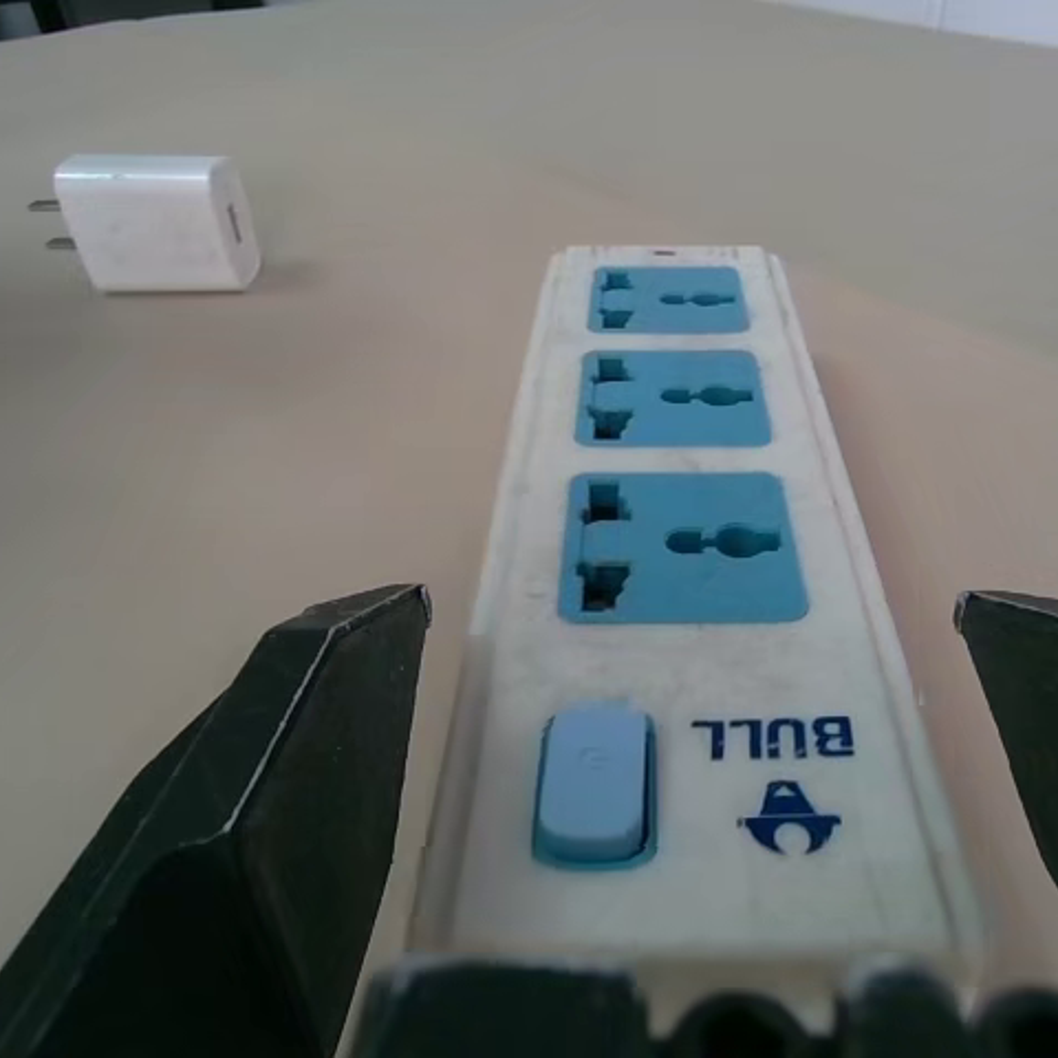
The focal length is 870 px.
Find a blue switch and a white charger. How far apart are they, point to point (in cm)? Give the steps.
Blue switch: at (596, 814), depth ≈ 8.4 cm
White charger: at (159, 221), depth ≈ 24.3 cm
Gap in the image plane ≈ 17.2 cm
Depth gap = 24.3 - 8.4 = 15.9 cm
Total distance = sqrt(gap in the image plane^2 + depth gap^2) = sqrt(17.2^2 + 15.9^2) = 23.4 cm
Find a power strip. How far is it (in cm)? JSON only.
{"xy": [688, 794], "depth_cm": 9.0}
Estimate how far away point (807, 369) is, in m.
0.170
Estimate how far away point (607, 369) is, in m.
0.163
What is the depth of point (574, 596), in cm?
11.3
